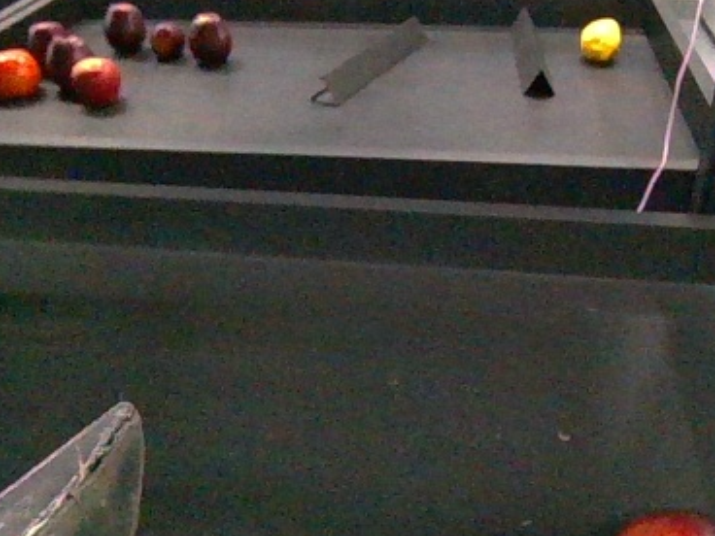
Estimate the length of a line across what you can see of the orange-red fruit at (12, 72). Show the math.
True size ~ 8.0 cm
Edges: (12, 49), (12, 100)
Size in pixels = 100 - 49 = 51 px
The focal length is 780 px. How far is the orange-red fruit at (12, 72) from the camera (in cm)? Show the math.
Depth = focal length * true size / size in pixels = 780 * 8.0 / 51 = 122.4 cm
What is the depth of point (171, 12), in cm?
154.8
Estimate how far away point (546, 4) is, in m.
1.46
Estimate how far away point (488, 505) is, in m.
0.57
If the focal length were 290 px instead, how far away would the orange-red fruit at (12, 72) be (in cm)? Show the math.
Depth = focal length * true size / size in pixels = 290 * 8.0 / 51 = 45.5 cm
